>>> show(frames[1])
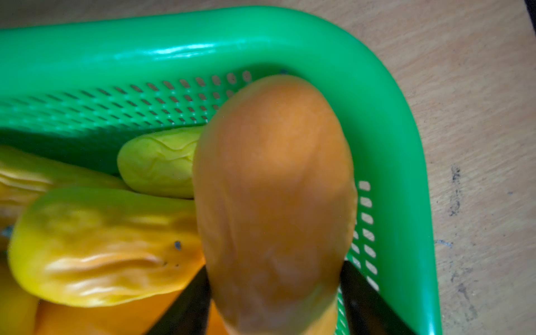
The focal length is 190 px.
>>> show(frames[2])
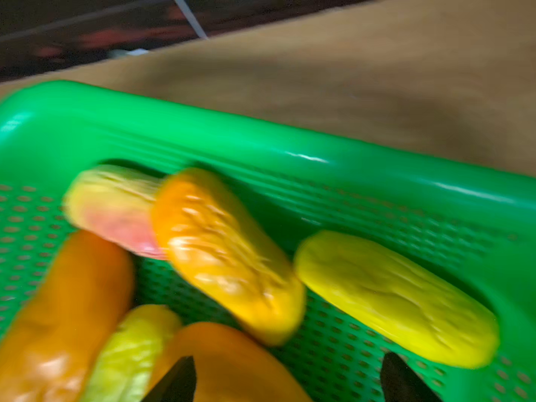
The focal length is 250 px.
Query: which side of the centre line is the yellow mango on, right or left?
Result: right
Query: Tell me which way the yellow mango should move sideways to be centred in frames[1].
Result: right
